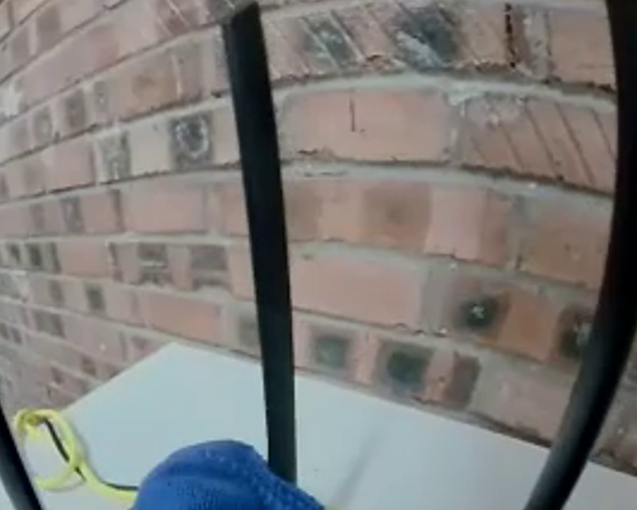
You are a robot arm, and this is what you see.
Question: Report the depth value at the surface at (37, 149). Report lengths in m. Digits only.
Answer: 0.419

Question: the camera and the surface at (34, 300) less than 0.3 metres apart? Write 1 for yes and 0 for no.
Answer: 0

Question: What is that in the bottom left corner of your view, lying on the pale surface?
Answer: It is a bright yellow loop that looks like a cord or a strap.

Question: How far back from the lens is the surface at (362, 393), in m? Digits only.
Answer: 0.315

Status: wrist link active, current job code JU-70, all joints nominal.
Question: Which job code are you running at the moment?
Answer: The current job code is JU-70.

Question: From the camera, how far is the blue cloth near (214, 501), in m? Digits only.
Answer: 0.084

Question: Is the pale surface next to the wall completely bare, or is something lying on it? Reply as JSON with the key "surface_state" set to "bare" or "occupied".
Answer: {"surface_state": "occupied"}

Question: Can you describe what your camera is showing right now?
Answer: A brick wall rises behind a pale flat surface, with dark bars, a blue textured object and a yellow loop in the foreground.

